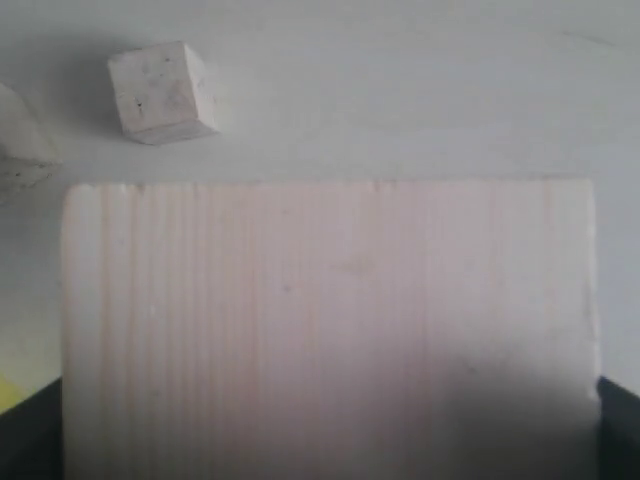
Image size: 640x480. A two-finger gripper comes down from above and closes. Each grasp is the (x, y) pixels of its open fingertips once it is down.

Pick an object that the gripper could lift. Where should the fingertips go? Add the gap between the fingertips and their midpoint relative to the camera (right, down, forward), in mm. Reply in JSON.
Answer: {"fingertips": [[109, 136], [241, 71]], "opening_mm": 82, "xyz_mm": [-80, -65, 277]}

